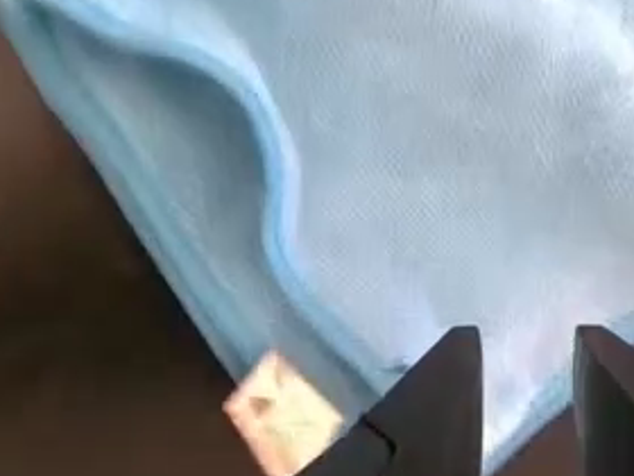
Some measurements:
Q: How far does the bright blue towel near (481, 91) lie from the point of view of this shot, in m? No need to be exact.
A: 0.18
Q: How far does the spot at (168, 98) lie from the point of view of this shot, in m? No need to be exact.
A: 0.16
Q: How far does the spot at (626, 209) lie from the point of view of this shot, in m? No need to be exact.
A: 0.19
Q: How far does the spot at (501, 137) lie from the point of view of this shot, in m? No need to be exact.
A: 0.18
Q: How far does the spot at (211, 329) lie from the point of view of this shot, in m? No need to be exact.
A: 0.16
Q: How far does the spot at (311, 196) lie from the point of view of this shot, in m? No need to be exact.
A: 0.17
